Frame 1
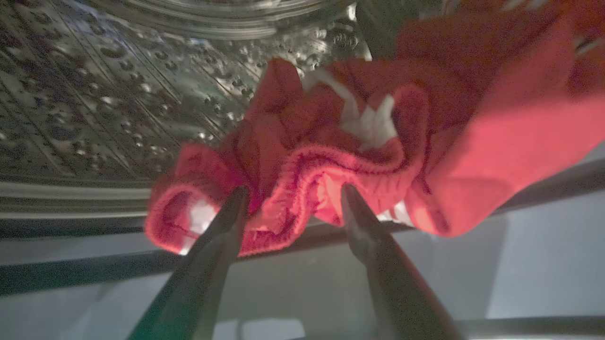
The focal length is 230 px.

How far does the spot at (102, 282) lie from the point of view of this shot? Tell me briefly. The spot at (102, 282) sits 145mm from the camera.
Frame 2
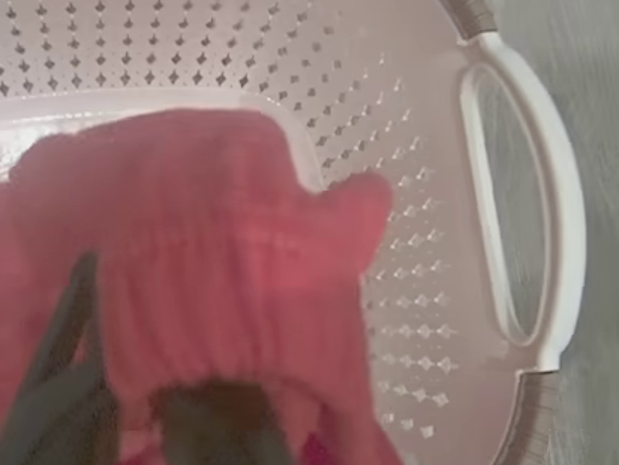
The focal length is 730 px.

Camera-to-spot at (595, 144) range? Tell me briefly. The spot at (595, 144) is at a depth of 476mm.
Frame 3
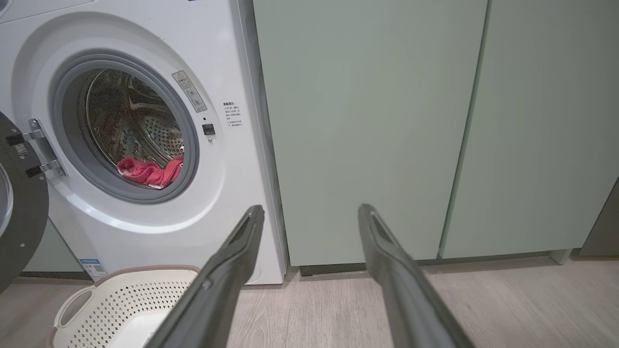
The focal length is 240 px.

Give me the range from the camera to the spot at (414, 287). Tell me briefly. The spot at (414, 287) is at a depth of 67mm.
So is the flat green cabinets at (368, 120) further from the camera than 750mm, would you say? Nope.
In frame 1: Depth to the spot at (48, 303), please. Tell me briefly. The spot at (48, 303) sits 127mm from the camera.
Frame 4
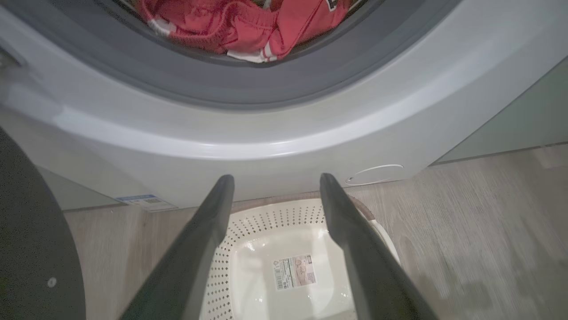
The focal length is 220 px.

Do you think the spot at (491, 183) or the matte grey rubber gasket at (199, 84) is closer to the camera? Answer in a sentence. Between the matte grey rubber gasket at (199, 84) and the spot at (491, 183), the nearer to the camera turns out to be the matte grey rubber gasket at (199, 84).
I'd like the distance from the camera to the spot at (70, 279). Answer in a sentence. The z-distance from the camera to the spot at (70, 279) is 192mm.
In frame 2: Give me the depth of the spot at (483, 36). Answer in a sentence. In camera coordinates, the spot at (483, 36) has a depth of 276mm.
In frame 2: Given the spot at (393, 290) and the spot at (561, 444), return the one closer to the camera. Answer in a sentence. Comparing how far the spot at (393, 290) and the spot at (561, 444) are from the camera, the nearer is the spot at (393, 290).
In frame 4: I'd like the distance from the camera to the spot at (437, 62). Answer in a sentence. Along the camera's viewing axis, the spot at (437, 62) is 219mm out.
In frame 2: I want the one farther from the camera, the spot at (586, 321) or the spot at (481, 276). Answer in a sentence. Of the spot at (586, 321) and the spot at (481, 276), the one farther from the camera is the spot at (586, 321).
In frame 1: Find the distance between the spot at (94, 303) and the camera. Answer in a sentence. By my estimate, the spot at (94, 303) is 138mm from the camera.
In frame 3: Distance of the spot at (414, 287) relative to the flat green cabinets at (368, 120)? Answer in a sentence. The distance of the flat green cabinets at (368, 120) from the spot at (414, 287) is about 477mm.
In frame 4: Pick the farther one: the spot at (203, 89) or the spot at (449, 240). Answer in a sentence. Between the spot at (203, 89) and the spot at (449, 240), the greater distance from the camera belongs to the spot at (449, 240).
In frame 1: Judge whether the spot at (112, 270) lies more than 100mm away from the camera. Yep.
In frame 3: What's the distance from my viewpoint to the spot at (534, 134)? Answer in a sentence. The camera's distance to the spot at (534, 134) comes out to 506mm.
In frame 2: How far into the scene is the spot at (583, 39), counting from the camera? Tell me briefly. The camera depth at the spot at (583, 39) is 484mm.
